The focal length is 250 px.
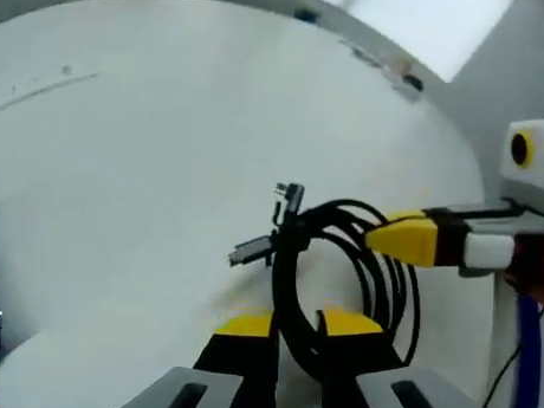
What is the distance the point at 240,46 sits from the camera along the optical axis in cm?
41.9

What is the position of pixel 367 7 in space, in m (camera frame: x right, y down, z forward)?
(0.768, -1.685, 1.546)

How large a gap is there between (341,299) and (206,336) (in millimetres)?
100

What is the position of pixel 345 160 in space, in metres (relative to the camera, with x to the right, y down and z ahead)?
(0.090, -0.054, 0.295)

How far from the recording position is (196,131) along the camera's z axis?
0.723 feet

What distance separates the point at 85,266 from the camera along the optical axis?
114mm

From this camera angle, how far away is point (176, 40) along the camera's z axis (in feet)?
1.12

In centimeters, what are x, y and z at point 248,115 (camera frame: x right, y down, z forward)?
(-2.7, -9.9, 27.0)

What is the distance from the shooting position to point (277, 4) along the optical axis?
118.6cm

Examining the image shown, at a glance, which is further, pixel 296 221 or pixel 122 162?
pixel 122 162

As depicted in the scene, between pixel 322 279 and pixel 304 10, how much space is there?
8.161ft

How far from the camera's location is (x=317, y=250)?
190 mm

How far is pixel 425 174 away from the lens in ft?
1.29

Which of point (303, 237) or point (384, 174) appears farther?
point (384, 174)

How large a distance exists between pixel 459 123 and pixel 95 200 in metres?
2.20

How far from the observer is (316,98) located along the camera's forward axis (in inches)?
15.07

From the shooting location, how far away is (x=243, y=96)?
293 mm

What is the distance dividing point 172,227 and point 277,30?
0.75 m

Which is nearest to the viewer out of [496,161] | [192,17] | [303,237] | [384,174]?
[303,237]

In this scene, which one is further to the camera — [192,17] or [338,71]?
[338,71]

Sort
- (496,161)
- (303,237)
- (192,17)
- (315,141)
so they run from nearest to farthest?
1. (303,237)
2. (315,141)
3. (192,17)
4. (496,161)

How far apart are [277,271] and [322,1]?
2.54 metres

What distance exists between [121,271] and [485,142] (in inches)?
88.81
